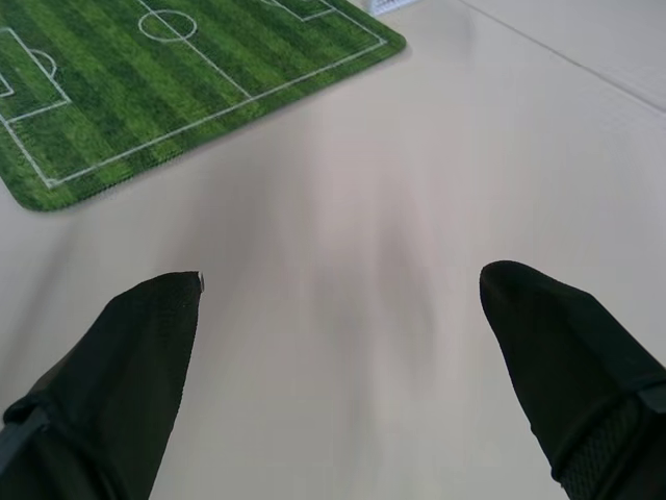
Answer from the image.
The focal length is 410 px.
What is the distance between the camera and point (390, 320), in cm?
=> Its depth is about 15.9 cm.
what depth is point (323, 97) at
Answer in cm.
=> The depth is 23.0 cm.
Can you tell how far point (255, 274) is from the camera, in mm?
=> About 162 mm from the camera.
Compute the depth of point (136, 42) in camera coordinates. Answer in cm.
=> About 23.7 cm.
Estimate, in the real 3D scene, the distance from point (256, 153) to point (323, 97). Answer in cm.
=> It's about 6.0 cm.
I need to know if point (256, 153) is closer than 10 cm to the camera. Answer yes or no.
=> No
